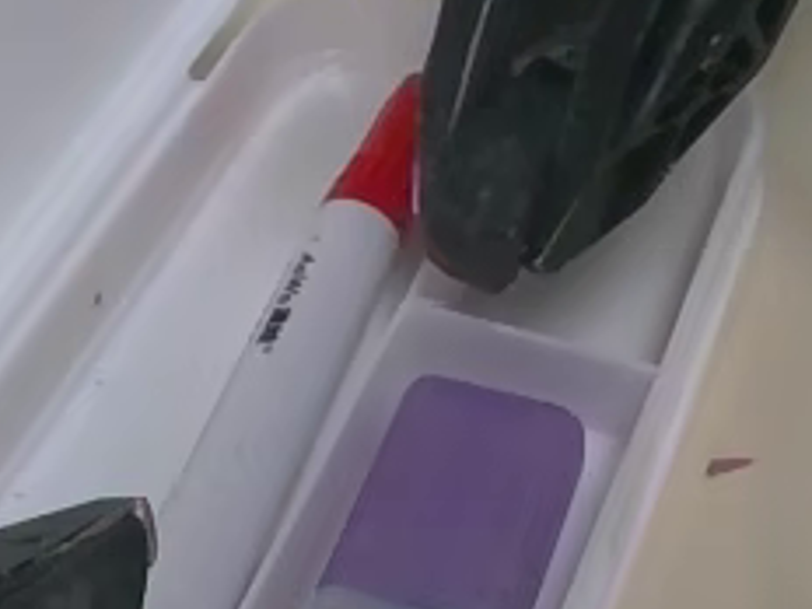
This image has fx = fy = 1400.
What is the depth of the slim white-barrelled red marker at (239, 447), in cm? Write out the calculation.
Physical size ≈ 1.4 cm
Endpoints: (203, 430), (295, 473)
Apparent size = √((295 − 203)² + (473 − 430)²) = 102 px
Depth = focal length × physical size / apparent size = 1400 × 1.4 / 102 = 19.2 cm
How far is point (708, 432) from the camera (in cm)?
19.7
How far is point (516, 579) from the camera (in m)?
0.179
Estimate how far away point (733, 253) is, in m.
0.212
